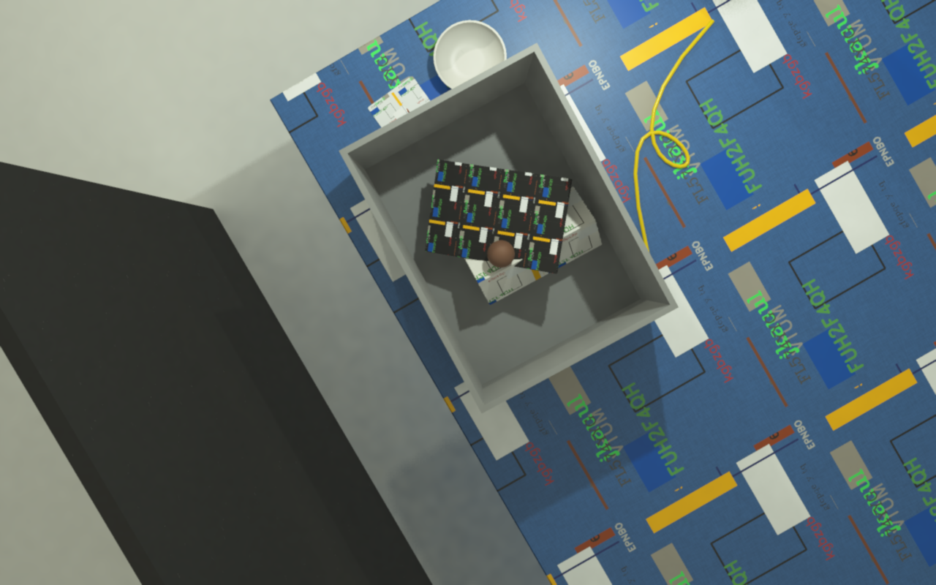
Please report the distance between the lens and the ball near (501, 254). 4 feet
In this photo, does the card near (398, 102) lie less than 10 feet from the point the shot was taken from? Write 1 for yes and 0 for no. 1
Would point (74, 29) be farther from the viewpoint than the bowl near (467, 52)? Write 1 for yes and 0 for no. 1
